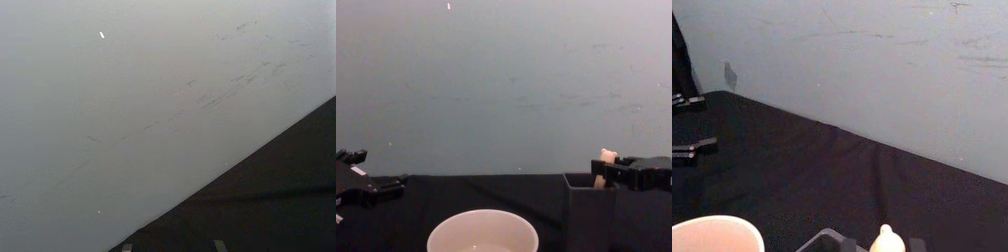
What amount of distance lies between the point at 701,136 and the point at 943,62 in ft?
1.590

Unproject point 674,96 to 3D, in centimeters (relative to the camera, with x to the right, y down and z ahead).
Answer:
(-20.8, -3.7, 42.9)

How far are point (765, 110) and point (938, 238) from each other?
1.626 feet

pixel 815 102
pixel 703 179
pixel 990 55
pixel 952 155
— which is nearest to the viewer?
pixel 990 55

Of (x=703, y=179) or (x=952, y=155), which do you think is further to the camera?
(x=703, y=179)

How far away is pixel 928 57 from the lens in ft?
1.383

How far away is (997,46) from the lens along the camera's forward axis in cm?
35.3

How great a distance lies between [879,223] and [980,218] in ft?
0.382

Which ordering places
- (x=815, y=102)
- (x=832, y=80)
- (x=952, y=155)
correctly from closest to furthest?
(x=952, y=155), (x=832, y=80), (x=815, y=102)

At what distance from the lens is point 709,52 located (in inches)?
34.29

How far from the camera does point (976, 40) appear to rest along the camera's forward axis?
14.48 inches

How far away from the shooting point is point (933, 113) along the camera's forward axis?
451 millimetres

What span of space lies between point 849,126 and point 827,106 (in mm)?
60

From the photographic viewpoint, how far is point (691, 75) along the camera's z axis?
3.308 feet

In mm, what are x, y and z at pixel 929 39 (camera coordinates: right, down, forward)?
(113, -110, 410)

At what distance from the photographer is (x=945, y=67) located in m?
0.410

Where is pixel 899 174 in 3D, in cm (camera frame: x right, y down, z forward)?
(8.4, 6.9, 45.1)

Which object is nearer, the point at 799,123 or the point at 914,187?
the point at 914,187

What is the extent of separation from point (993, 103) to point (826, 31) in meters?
0.286

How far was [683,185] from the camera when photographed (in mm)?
507

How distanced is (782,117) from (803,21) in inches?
8.04

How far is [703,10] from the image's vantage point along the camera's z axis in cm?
79.7
